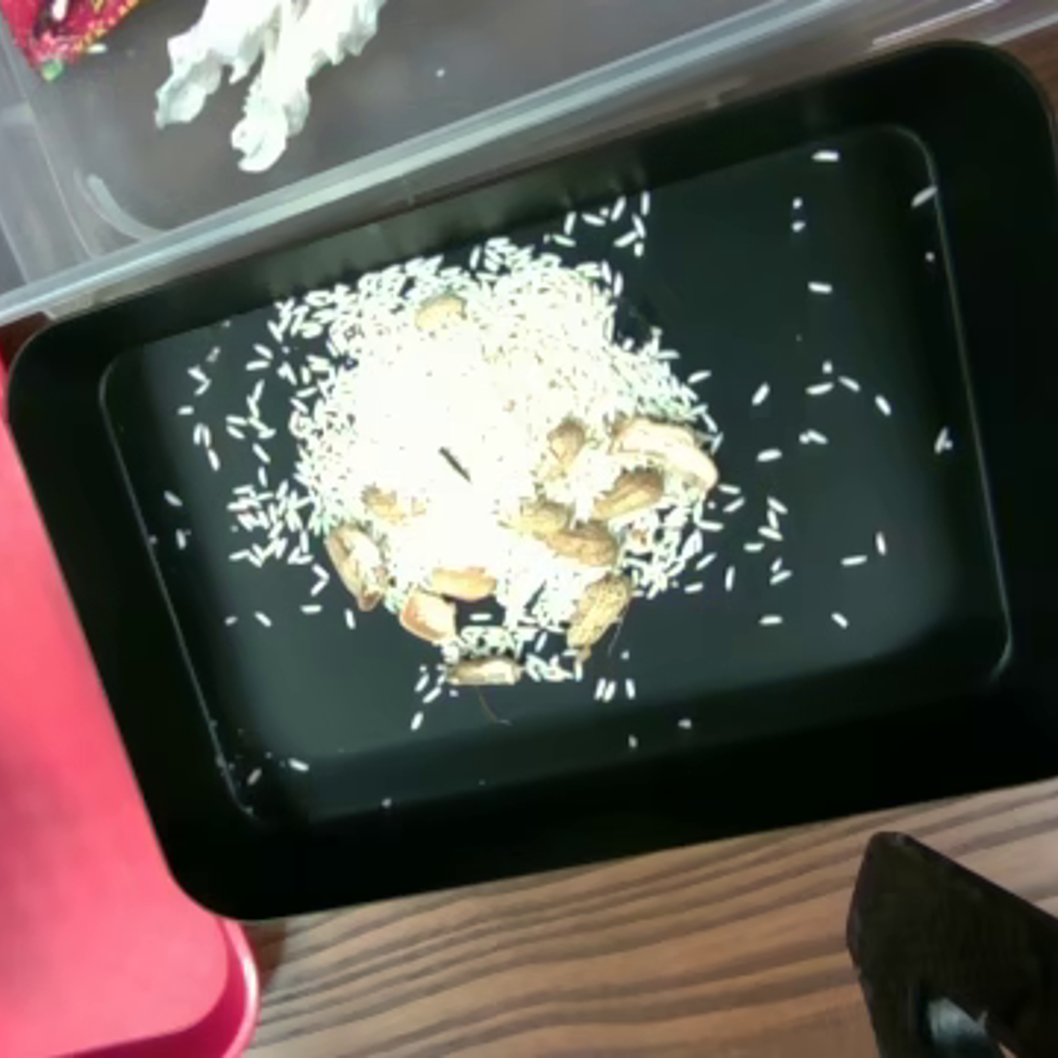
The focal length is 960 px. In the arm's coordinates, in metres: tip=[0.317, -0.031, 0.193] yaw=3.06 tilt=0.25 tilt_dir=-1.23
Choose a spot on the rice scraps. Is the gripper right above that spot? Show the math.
Rice scraps: pixel (462, 474)
Spot straight below the gripper: (465, 515)
Gap right in the picture ≈ -0.001 m
Gap up in the picture ≈ 0.012 m
Picture right, in the arm's axes = (cos(yaw), sin(yaw)) = (cos(3.06), sin(3.06)) = (-0.997, 0.082)
Picture up, in the arm's axes = (-sin(yaw), cos(yaw)) = (-0.082, -0.997)
Move = gap right * picture right + gap up * picture up = -0.001 * (-0.997, 0.082) + 0.012 * (-0.082, -0.997) = (0.000, -0.012) m
Target = tip + move = (0.317, -0.031) + (0.000, -0.012) = (0.317, -0.043) m
Length of the move = sqrt(0.000^2 + (-0.012)^2) = 0.012 m
Lined up (within 0.02 m)? 0.012 < 0.02, so yes
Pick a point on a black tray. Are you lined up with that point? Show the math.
Black tray: pixel (1050, 442)
Spot straight below the gripper: (465, 515)
Gap right in the picture ≈ 0.150 m
Gap up in the picture ≈ 0.027 m
Picture right, in the arm's axes = (cos(yaw), sin(yaw)) = (cos(3.06), sin(3.06)) = (-0.997, 0.082)
Picture up, in the arm's axes = (-sin(yaw), cos(yaw)) = (-0.082, -0.997)
Move = gap right * picture right + gap up * picture up = 0.150 * (-0.997, 0.082) + 0.027 * (-0.082, -0.997) = (-0.152, -0.015) m
Target = tip + move = (0.317, -0.031) + (-0.152, -0.015) = (0.165, -0.046) m
Length of the move = sqrt((-0.152)^2 + (-0.015)^2) = 0.153 m
Lined up (within 0.02 m)? 0.153 >= 0.02, so no
